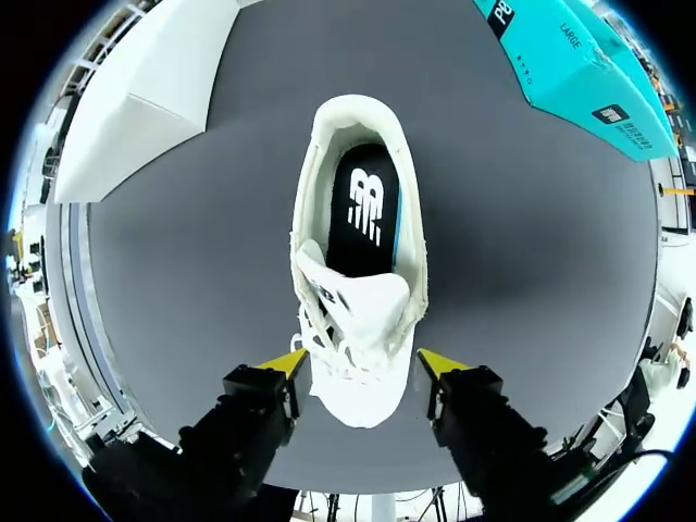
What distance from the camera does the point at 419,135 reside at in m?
0.198

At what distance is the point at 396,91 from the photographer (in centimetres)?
18.9

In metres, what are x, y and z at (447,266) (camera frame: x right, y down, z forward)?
(0.084, -0.001, 0.221)

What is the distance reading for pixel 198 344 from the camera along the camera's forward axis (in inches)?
9.72

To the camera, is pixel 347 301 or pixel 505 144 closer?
pixel 347 301

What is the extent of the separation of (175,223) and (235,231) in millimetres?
106

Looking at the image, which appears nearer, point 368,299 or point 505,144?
point 368,299

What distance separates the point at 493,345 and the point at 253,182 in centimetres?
33.1

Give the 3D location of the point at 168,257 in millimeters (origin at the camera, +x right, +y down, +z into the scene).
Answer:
(-268, -14, 226)

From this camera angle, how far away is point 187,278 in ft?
0.756

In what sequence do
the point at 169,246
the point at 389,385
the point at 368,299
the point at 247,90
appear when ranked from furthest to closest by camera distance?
the point at 169,246 → the point at 247,90 → the point at 389,385 → the point at 368,299

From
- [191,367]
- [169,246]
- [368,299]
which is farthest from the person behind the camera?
[191,367]

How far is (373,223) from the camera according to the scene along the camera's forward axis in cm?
17.6

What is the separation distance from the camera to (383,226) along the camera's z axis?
17.5 centimetres

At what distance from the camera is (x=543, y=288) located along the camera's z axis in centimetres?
22.3

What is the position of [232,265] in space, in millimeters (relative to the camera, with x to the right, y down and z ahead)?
(-148, -2, 226)

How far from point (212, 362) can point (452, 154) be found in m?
0.397

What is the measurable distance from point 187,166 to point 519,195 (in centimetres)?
40.2

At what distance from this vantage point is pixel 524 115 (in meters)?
0.185

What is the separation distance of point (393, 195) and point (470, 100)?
16.8cm

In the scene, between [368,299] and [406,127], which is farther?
[406,127]

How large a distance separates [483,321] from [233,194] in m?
0.314

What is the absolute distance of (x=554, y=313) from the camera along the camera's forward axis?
228 mm
